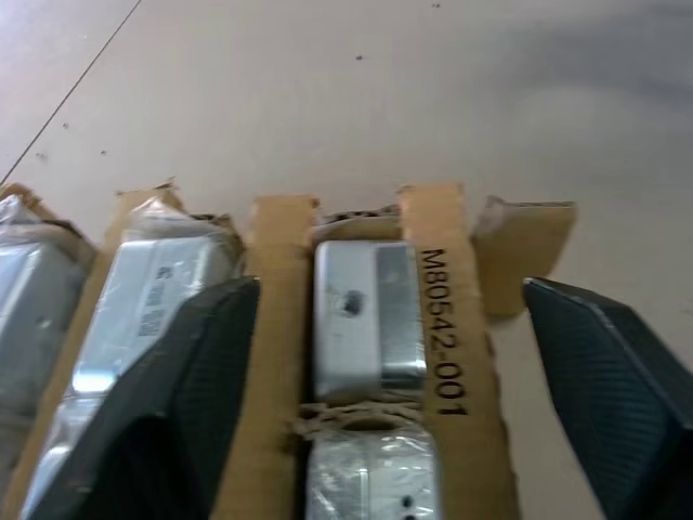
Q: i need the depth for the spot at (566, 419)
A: 8.3 centimetres
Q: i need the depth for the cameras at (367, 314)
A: 9.7 centimetres
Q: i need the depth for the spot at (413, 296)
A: 9.9 centimetres
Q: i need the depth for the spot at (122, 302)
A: 10.2 centimetres
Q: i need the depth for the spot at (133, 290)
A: 10.3 centimetres
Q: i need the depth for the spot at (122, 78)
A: 22.9 centimetres
